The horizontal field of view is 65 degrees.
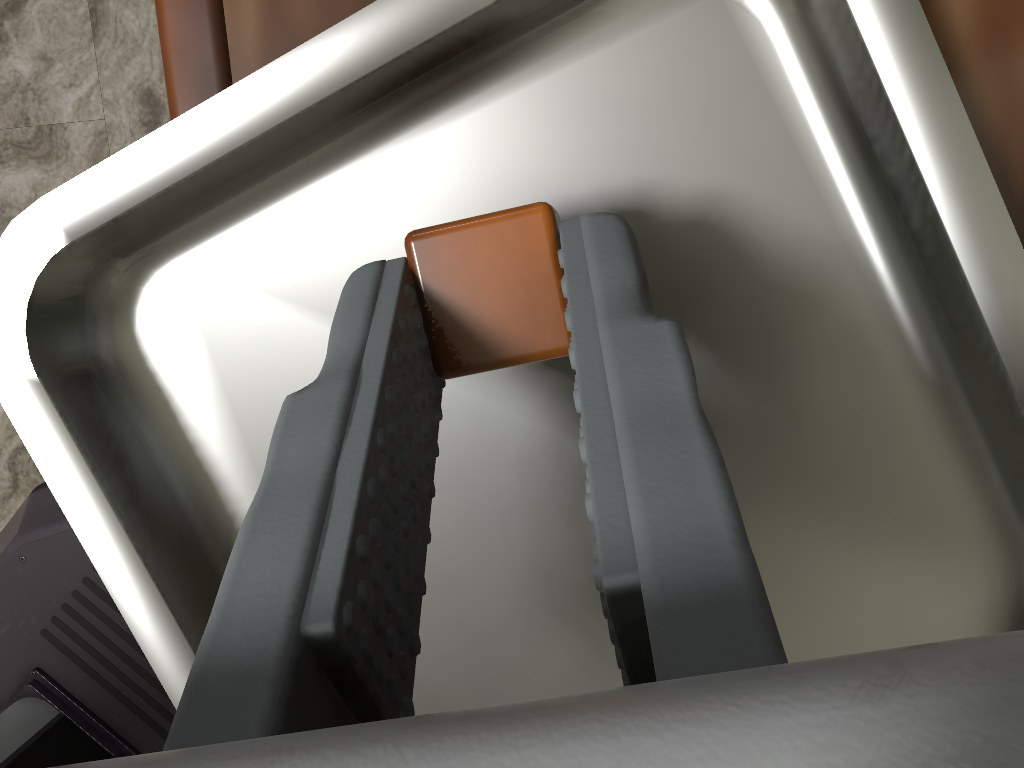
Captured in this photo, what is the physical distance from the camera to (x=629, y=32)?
15.4 centimetres

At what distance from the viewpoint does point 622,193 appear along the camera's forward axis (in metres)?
0.16

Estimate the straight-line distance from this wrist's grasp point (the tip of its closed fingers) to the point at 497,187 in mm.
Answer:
23

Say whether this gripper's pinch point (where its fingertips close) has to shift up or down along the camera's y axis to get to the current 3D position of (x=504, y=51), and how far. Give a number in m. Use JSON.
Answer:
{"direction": "up", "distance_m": 0.041}

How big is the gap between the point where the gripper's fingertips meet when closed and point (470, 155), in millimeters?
28

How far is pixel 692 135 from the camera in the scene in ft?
0.51

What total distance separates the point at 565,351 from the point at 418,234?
2.9cm

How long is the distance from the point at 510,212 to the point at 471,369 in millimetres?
25

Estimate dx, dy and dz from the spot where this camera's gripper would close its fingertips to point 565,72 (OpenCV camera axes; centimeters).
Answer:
(1.3, -3.7, 1.2)

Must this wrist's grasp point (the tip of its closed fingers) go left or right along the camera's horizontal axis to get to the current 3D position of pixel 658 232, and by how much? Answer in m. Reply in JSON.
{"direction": "right", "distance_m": 0.031}

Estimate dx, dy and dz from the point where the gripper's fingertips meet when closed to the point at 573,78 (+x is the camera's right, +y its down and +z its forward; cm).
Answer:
(1.4, -3.6, 1.2)

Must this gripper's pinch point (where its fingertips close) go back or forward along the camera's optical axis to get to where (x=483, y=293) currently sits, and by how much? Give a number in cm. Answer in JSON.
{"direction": "back", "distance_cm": 2.0}

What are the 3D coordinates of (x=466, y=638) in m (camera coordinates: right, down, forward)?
(-0.010, 0.056, 0.178)

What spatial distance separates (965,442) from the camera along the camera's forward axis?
0.16 metres

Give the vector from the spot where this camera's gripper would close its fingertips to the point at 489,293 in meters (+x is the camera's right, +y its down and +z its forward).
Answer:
(-0.001, 0.009, -0.020)

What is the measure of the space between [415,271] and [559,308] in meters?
0.02

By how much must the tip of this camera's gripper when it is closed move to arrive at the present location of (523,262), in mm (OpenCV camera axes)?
(4, 5, -21)

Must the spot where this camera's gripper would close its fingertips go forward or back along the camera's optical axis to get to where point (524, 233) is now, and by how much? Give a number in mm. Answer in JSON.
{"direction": "back", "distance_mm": 22}

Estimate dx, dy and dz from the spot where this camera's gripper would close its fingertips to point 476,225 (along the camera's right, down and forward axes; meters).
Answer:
(-0.003, -0.001, -0.021)

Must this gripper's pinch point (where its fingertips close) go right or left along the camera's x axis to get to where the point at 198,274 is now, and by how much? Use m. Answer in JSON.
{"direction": "left", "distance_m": 0.064}
